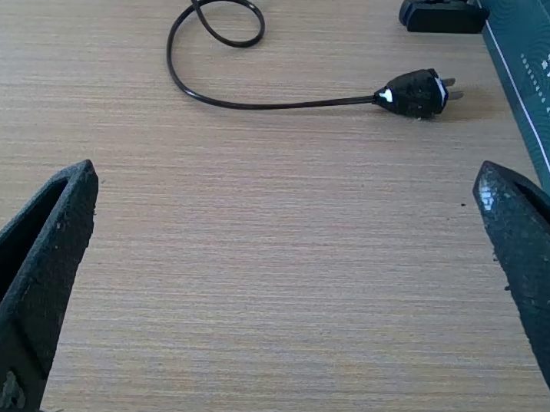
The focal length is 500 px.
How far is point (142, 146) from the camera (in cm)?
32.0
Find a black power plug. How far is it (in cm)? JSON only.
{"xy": [415, 95], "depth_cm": 32.6}
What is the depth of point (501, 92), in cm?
36.2
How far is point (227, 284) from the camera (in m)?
0.27
